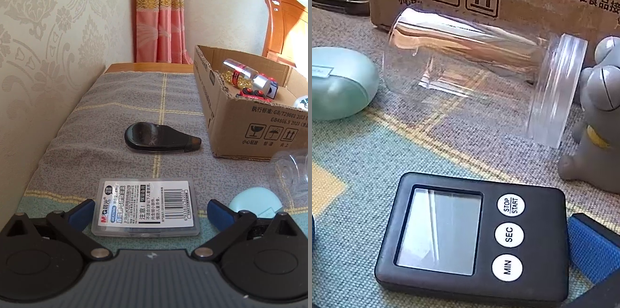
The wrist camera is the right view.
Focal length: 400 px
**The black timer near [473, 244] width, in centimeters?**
6.9 cm

